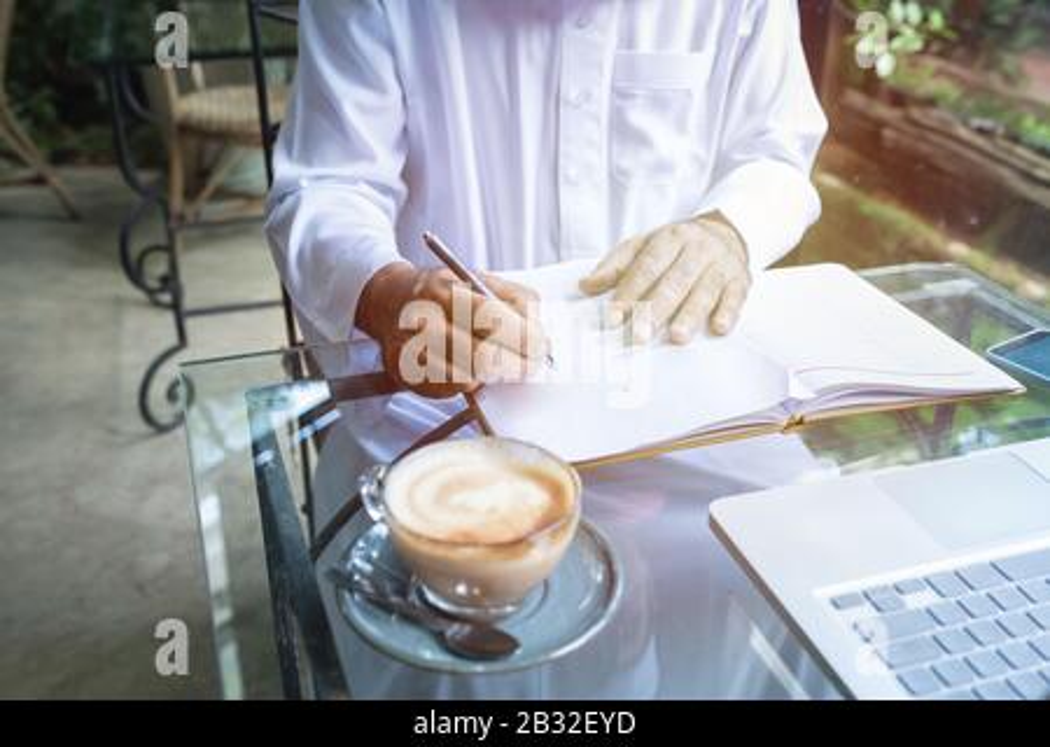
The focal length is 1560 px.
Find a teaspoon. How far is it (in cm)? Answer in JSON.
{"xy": [432, 622], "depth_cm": 84.0}
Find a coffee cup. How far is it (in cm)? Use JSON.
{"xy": [477, 519], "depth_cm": 83.9}
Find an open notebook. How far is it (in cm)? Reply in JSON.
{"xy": [731, 374], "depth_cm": 102.3}
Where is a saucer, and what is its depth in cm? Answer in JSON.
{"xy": [530, 624], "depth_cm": 84.5}
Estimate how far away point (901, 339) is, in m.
1.090
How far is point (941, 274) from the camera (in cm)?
128.9
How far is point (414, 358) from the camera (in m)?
1.040
